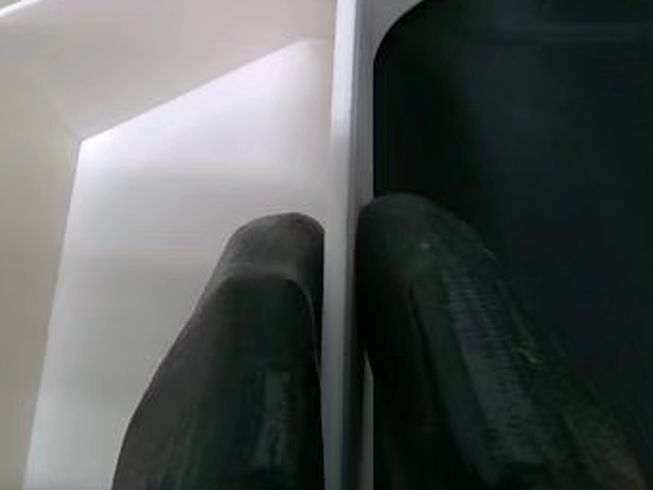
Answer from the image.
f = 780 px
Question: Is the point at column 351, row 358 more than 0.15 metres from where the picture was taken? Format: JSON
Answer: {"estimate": false}

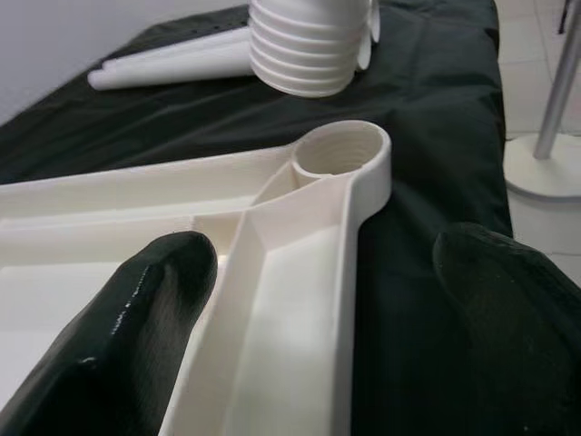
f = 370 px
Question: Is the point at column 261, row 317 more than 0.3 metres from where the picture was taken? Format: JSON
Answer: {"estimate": false}

